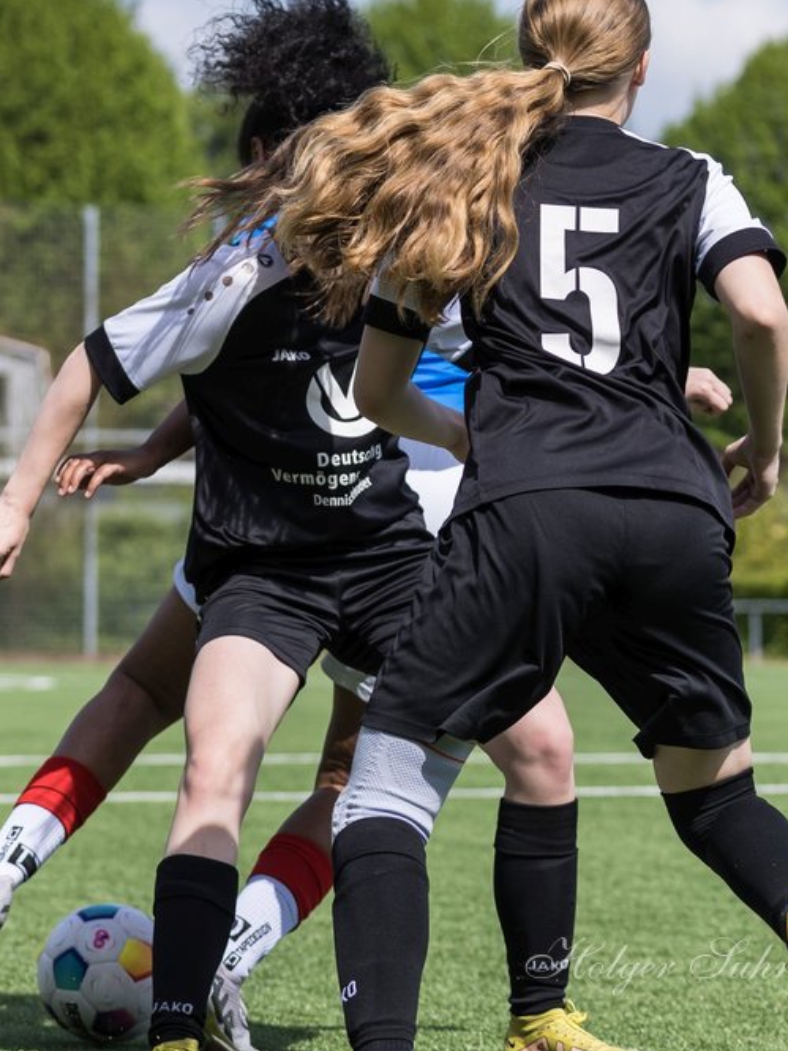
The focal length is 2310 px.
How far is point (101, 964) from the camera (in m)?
4.93
